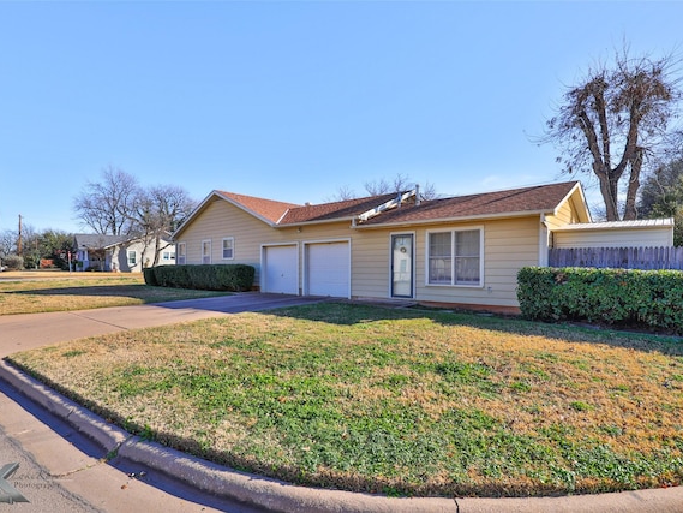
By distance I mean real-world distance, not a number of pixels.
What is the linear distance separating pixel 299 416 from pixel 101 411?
2.02m

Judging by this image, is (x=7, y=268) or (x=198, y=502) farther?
(x=7, y=268)

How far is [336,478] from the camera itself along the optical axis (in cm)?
245

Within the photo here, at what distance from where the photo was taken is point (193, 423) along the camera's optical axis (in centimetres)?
330

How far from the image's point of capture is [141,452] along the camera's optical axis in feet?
9.96

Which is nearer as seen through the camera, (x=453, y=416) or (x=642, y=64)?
(x=453, y=416)

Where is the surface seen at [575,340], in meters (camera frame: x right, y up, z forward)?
(3.92, -1.41, 5.96)

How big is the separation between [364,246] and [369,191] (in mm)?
27508

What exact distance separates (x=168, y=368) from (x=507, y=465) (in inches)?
165

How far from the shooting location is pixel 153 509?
2425mm

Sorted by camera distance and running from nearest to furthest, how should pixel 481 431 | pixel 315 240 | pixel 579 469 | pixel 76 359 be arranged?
pixel 579 469, pixel 481 431, pixel 76 359, pixel 315 240

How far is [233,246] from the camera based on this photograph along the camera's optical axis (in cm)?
1742

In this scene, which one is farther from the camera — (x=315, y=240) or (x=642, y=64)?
(x=642, y=64)

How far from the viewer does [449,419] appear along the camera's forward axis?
3.21m

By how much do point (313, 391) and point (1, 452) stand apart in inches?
106

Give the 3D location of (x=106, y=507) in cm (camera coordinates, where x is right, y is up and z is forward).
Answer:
(-153, -164, 247)

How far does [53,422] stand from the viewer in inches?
152

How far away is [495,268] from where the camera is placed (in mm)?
9749

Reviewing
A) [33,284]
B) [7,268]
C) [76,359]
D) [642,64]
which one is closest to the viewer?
[76,359]

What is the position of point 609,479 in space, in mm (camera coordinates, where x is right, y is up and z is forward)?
(1777, -1482, 2352)

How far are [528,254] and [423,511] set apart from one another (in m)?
8.46

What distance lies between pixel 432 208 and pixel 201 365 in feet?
28.9

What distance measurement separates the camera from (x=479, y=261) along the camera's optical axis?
396 inches
